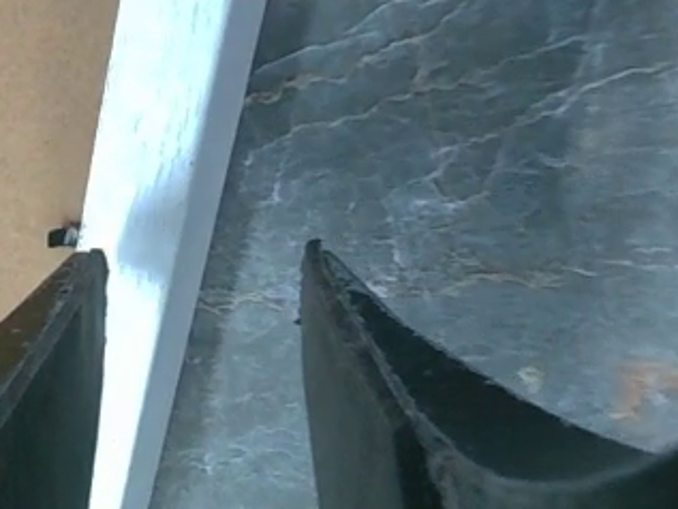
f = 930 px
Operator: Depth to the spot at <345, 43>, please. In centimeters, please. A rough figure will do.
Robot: 16 centimeters or so.
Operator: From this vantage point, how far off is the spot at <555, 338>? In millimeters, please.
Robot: Around 177 millimeters.
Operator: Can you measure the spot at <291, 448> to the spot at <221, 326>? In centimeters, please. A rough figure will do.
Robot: roughly 3 centimeters
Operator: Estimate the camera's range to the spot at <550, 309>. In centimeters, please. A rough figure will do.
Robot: The camera is 17 centimeters from the spot at <550, 309>.
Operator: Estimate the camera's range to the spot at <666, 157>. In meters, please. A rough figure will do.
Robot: About 0.16 meters from the camera.
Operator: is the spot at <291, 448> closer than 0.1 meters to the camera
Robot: No.
